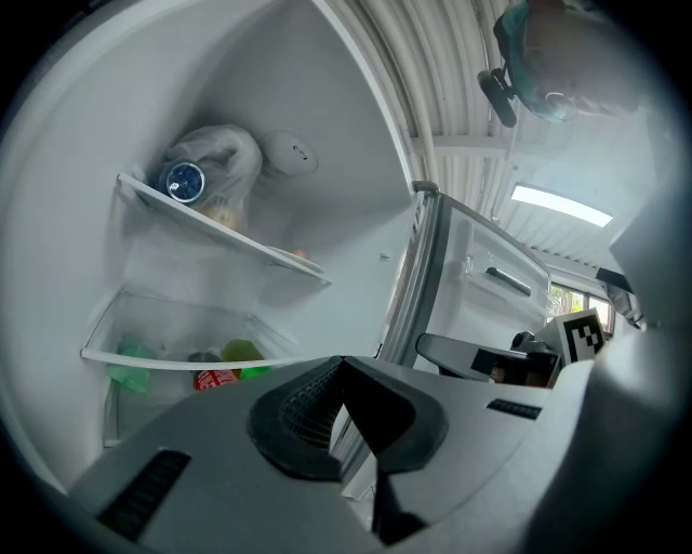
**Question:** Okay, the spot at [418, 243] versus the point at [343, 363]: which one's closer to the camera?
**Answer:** point at [343, 363]

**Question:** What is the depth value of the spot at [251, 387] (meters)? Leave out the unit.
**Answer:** 0.063

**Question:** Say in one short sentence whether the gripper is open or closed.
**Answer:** The gripper is slightly open.

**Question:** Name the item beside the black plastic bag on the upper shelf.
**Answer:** The bag is clear, not black; a blue can is beside it.

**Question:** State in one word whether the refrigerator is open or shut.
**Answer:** Open

